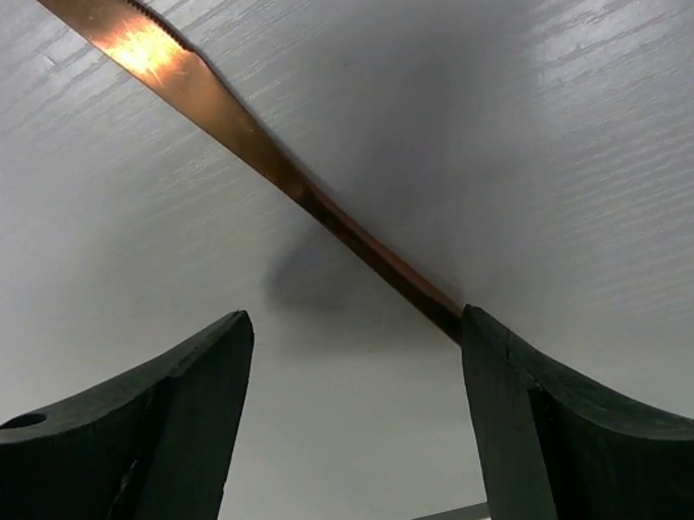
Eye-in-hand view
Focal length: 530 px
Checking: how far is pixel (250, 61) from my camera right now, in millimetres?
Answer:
That's 121 millimetres.
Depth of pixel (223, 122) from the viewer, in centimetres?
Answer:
Estimated at 13.0 centimetres.
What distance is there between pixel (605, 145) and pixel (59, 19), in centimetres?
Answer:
approx 13.1 centimetres
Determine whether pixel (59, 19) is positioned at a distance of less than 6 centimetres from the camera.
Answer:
No
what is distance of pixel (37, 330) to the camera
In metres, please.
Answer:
The depth is 0.179 metres.
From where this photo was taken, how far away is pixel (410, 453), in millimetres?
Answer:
About 197 millimetres from the camera.
